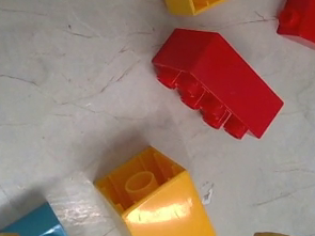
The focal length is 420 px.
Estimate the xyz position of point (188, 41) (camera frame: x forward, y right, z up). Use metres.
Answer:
(0.169, 0.012, 0.031)

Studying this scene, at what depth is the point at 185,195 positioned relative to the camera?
0.169m

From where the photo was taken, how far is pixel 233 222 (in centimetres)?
23.0

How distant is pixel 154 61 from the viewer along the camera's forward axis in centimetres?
18.1

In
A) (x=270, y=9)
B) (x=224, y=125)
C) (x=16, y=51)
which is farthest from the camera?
(x=270, y=9)

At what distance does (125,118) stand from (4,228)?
0.067 metres

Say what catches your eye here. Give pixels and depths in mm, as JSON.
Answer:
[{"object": "yellow lego", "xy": [155, 213], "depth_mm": 164}]

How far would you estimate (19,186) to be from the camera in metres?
0.169

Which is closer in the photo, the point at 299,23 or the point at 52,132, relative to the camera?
the point at 52,132

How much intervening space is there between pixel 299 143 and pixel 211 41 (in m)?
0.108

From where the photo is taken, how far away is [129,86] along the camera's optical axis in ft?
0.594

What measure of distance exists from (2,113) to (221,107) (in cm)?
8.6

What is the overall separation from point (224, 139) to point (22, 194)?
0.100 meters

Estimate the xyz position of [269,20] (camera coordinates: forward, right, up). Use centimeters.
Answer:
(20.8, 5.5, 4.8)

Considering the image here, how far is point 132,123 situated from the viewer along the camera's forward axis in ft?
0.611

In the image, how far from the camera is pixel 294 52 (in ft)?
0.725

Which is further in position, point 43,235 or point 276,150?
point 276,150

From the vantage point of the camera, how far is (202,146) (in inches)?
8.17
